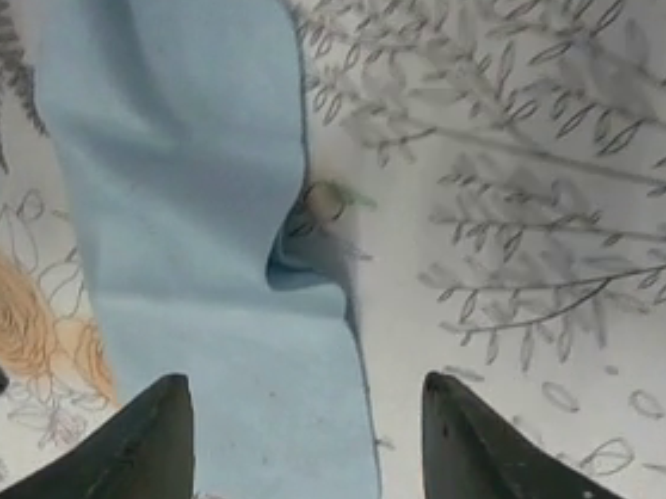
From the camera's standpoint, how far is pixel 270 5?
0.17 metres

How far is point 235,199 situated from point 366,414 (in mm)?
53

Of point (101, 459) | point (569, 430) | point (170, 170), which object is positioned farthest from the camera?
point (170, 170)

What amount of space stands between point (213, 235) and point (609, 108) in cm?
8.7

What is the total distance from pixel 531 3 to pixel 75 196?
0.11 metres

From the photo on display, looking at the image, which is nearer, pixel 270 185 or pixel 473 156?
pixel 473 156

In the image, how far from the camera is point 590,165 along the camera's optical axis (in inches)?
6.00

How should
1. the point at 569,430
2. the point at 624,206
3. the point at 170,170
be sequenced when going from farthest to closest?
the point at 170,170 > the point at 569,430 > the point at 624,206

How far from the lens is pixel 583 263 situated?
160 millimetres

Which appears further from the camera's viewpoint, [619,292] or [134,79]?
[134,79]

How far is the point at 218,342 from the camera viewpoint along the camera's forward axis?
0.21m

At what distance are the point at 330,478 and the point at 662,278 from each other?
9.2cm

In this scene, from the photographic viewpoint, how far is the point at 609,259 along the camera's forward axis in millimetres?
157

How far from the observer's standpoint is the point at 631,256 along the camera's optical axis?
0.15m

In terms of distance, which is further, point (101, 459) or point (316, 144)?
point (316, 144)

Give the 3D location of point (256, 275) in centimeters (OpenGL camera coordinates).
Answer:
(-1.6, -0.5, -19.1)

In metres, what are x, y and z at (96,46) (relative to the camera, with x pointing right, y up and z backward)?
(-0.048, 0.042, -0.192)

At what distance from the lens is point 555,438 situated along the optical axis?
0.18m

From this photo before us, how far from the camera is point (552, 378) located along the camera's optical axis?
17.2 centimetres

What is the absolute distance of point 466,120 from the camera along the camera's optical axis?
0.16 meters

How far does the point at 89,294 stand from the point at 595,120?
0.13 m

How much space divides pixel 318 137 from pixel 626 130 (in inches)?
2.21

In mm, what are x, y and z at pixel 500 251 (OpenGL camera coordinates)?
(30, 0, -167)
